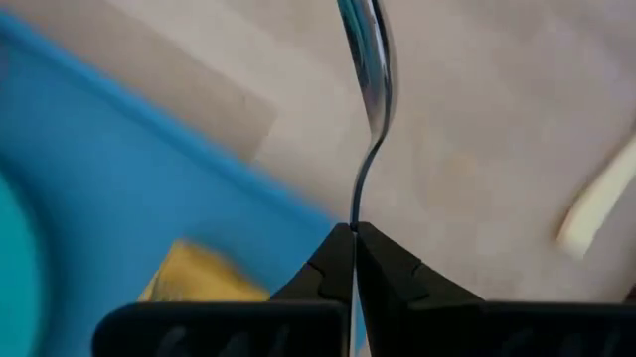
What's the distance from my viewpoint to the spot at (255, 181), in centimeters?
About 24.2 cm.
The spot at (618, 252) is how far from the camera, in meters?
0.234 m from the camera.
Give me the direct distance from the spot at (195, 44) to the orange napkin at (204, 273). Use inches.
They're about 6.9 in apart.
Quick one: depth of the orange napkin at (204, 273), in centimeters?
The depth is 23.1 cm.
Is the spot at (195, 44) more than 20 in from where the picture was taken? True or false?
false
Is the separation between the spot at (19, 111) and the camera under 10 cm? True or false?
false
